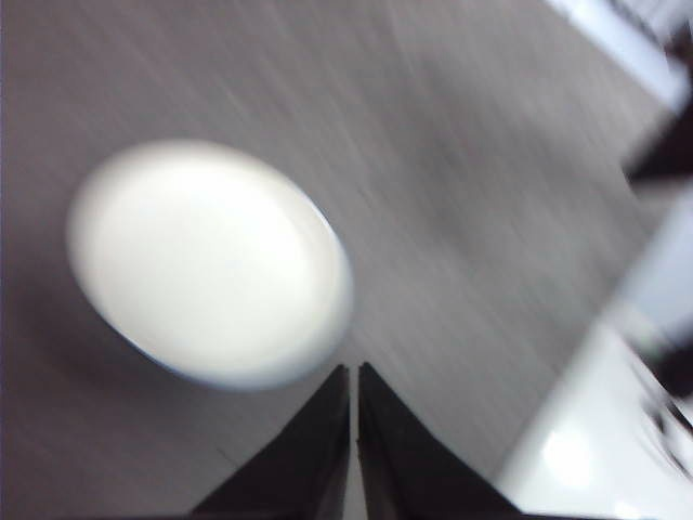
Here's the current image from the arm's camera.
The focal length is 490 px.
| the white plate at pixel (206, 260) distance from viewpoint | 40 centimeters |
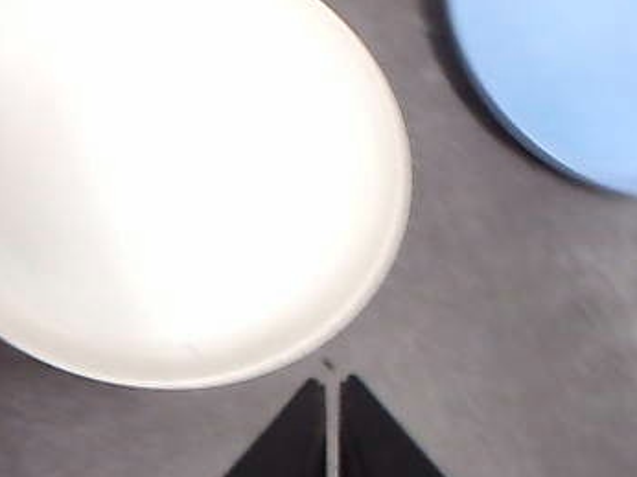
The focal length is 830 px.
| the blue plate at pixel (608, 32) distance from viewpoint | 47 centimeters |
